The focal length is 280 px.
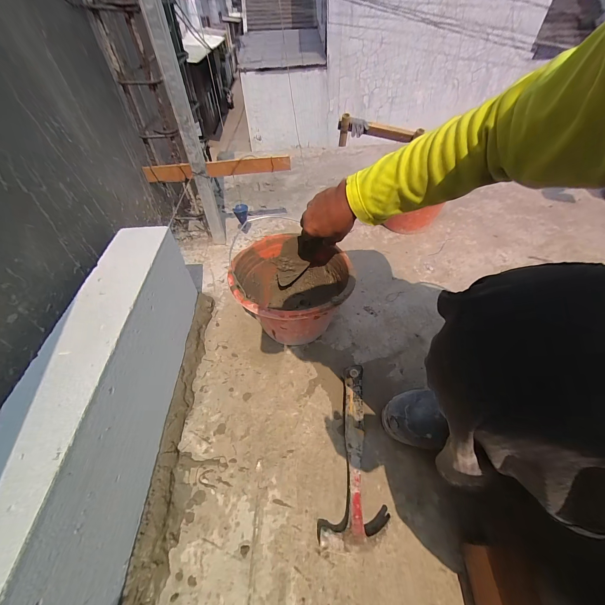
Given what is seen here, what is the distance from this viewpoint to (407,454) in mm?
467

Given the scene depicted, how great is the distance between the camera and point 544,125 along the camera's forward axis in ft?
0.732

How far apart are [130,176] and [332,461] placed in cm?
76.8

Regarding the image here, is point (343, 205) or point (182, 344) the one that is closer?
point (343, 205)

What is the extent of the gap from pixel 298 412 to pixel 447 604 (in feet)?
1.005

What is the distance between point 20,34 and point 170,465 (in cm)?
69.1

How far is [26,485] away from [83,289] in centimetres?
27.5

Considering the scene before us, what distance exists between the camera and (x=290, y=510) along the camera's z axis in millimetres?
422

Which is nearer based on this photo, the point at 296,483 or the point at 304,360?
the point at 296,483

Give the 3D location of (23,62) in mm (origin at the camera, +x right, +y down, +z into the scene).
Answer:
(-408, -353, 403)

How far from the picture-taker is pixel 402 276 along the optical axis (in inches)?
29.44

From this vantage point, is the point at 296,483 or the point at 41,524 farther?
the point at 296,483

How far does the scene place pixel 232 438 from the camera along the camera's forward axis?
19.49 inches

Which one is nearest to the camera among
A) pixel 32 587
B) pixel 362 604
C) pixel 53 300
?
pixel 32 587

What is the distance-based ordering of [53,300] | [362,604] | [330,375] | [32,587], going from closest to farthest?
[32,587], [362,604], [53,300], [330,375]

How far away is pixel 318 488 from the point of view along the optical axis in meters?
0.439

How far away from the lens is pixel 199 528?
1.358 ft

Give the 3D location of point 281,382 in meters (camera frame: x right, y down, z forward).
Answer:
(-0.042, 0.161, 0.559)

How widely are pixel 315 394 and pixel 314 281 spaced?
0.852 feet

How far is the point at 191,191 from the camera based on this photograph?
0.781 meters

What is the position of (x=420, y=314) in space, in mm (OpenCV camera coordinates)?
(281, 28, 659)

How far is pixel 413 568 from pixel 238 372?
407 mm

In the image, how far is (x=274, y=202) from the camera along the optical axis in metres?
1.042
